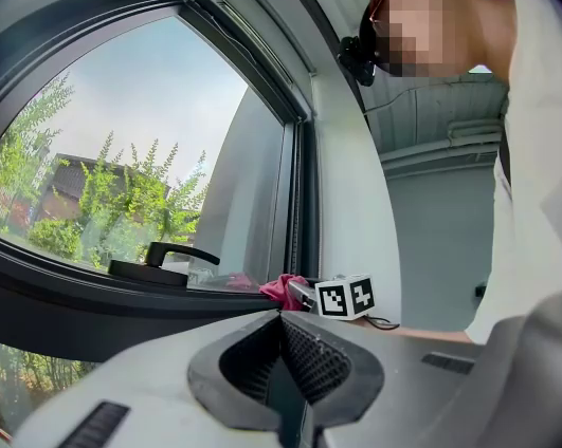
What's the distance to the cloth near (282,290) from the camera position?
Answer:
360 mm
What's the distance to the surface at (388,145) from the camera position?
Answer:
1595 mm
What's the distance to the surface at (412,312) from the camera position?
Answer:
1294 mm
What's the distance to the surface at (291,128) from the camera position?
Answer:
662 mm
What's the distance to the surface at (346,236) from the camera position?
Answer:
453 mm
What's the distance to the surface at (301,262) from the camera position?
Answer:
455 mm
